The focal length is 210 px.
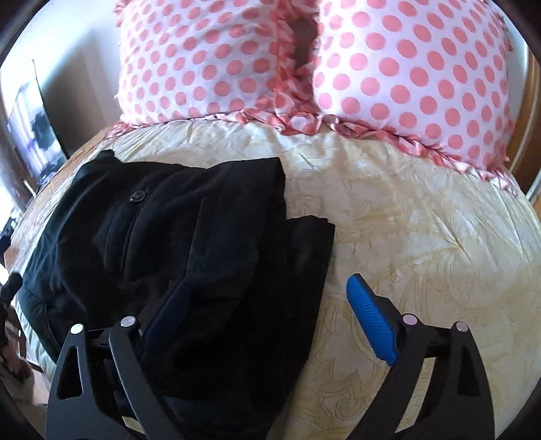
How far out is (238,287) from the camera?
0.370 feet

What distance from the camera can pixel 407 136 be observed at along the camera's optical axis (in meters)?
0.25

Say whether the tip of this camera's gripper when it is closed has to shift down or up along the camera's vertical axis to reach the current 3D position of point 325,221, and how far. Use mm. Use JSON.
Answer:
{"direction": "up", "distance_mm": 35}

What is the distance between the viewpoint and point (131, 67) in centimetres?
29.0

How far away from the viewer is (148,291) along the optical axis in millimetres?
120

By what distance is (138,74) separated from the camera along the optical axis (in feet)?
0.97

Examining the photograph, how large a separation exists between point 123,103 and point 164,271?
0.48m

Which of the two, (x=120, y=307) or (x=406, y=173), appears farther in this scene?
(x=406, y=173)

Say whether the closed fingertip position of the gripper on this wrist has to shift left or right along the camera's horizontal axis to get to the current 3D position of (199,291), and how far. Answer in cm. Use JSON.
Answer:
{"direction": "left", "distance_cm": 4.0}

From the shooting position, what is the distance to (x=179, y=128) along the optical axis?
1.113 ft

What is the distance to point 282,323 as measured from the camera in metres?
0.11

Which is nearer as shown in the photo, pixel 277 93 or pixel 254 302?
pixel 254 302

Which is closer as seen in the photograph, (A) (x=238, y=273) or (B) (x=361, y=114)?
(A) (x=238, y=273)

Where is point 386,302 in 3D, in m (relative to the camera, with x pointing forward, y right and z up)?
(0.079, 0.053, -0.037)

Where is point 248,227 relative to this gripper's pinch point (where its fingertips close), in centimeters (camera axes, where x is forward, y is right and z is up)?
(0.5, -1.5, 3.2)

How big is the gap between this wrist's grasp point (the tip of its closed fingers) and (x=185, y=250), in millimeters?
61

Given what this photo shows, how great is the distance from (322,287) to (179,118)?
1.313 feet

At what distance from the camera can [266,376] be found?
0.10m

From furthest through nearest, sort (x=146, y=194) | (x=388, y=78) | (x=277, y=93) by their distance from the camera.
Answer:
(x=277, y=93) → (x=388, y=78) → (x=146, y=194)

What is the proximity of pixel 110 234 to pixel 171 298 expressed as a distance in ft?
0.31

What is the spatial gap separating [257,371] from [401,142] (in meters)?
0.34

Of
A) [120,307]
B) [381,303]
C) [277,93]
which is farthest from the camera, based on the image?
[277,93]

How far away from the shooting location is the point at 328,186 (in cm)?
20.5

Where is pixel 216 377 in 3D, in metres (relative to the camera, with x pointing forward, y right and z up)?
(0.088, -0.030, -0.086)

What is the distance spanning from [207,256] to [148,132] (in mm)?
382

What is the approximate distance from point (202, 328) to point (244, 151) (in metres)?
0.22

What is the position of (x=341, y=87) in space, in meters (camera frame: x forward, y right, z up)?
(0.251, 0.106, 0.197)
